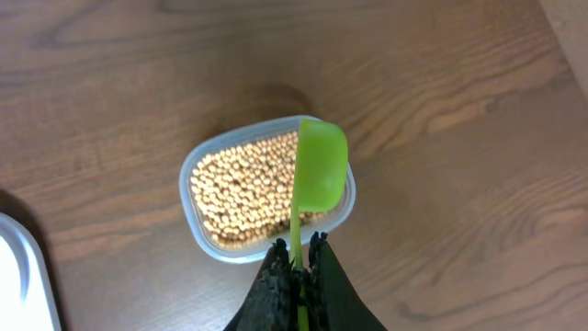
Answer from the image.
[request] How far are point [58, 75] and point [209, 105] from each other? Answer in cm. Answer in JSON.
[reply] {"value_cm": 16.8}
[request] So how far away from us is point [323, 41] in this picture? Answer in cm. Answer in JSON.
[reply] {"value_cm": 39.7}
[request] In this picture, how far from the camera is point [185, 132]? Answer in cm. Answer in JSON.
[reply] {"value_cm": 34.6}
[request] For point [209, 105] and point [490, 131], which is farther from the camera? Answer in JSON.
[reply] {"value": "point [490, 131]"}
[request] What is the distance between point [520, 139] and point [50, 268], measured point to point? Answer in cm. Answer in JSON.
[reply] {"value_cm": 60.6}
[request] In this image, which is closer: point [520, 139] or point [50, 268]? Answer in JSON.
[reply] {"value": "point [50, 268]"}
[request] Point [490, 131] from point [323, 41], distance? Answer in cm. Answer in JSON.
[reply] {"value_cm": 26.6}
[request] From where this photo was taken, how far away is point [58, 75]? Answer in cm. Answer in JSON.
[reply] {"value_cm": 33.2}
